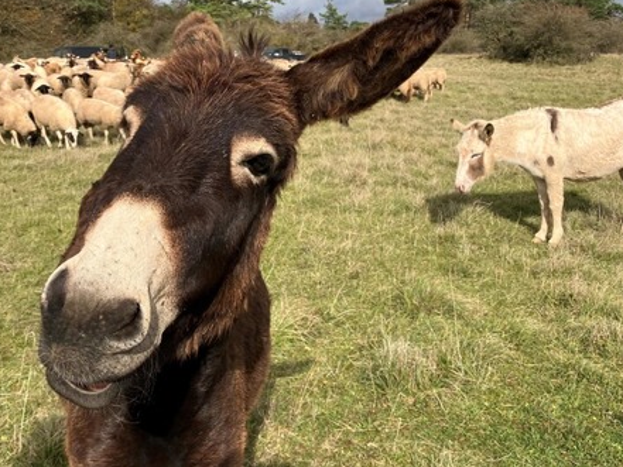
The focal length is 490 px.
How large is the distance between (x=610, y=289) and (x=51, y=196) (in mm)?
9522

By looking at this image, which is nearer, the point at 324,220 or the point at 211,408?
the point at 211,408

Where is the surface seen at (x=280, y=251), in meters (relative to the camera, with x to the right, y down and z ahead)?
(-0.46, 0.26, 7.21)

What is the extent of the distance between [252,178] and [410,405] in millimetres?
3226

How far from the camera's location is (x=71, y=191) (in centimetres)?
977

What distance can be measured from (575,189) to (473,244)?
14.9 ft

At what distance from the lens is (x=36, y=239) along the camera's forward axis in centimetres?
740

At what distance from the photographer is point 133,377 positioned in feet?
5.49

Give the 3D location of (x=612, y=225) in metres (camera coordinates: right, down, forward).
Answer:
(5.22, -0.15, 8.59)

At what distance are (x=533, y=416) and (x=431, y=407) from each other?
844 millimetres

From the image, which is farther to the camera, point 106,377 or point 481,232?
point 481,232

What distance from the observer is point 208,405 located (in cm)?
225

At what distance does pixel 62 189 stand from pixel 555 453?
9568 mm

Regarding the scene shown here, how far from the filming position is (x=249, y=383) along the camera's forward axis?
2965 millimetres

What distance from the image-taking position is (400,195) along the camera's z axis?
998 cm

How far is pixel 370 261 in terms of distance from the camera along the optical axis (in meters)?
7.07

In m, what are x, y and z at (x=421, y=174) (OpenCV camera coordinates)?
(2.59, -1.41, 11.57)

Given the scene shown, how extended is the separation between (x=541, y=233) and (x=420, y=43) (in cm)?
694

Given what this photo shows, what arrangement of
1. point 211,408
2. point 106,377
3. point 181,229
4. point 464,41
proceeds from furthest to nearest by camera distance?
1. point 464,41
2. point 211,408
3. point 181,229
4. point 106,377

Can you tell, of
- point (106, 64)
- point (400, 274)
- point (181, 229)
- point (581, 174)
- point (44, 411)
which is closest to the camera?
point (181, 229)

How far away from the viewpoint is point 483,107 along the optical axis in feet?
71.2

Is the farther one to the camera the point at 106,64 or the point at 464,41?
the point at 464,41

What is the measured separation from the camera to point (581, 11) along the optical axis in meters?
42.6
